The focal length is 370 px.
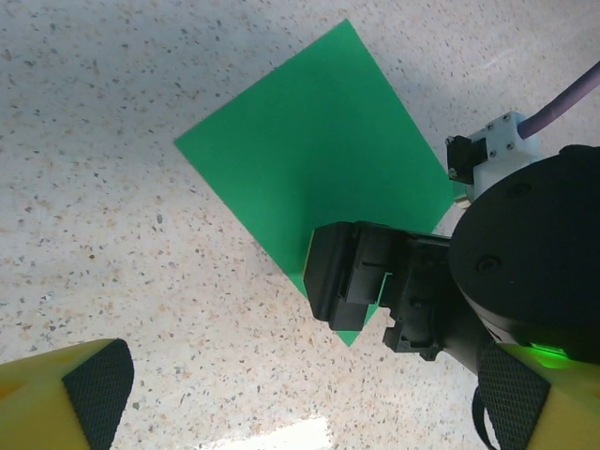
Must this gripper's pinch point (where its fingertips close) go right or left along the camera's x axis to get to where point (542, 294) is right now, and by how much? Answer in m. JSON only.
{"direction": "right", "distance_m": 0.053}

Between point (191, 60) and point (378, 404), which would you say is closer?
point (191, 60)

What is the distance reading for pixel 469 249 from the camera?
10.4 cm

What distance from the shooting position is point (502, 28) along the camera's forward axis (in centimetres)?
42.5

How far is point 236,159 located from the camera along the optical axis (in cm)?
24.5

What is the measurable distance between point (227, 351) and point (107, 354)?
154 millimetres

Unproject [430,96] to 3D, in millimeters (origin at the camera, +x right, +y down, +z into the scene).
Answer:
(126, -123, 349)

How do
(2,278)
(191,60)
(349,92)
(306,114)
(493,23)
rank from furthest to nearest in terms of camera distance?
(493,23) → (349,92) → (306,114) → (191,60) → (2,278)

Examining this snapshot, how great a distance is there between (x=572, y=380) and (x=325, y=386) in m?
0.213

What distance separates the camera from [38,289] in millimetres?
185

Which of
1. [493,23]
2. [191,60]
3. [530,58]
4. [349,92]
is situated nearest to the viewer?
[191,60]

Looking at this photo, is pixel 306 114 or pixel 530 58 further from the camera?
pixel 530 58

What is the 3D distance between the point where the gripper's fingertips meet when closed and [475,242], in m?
0.058

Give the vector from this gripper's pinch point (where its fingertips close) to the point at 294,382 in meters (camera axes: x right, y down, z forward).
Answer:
(-0.005, 0.073, 0.155)

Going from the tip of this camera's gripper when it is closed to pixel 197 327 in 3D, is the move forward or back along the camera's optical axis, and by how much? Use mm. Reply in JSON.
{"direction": "forward", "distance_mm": 128}

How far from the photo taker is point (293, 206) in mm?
263

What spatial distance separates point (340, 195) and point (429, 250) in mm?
114

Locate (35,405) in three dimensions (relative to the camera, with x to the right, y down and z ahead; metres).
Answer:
(-0.045, 0.031, 0.061)

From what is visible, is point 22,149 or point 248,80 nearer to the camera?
point 22,149

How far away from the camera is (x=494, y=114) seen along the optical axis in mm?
398

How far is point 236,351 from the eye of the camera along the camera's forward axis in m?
0.231

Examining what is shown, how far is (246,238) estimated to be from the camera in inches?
9.55

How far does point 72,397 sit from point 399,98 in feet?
1.066

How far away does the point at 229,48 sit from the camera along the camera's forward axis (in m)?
0.251

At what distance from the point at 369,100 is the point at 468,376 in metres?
0.263

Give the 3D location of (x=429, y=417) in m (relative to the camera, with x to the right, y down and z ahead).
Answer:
(0.109, 0.163, 0.305)

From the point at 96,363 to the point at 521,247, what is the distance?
10.5cm
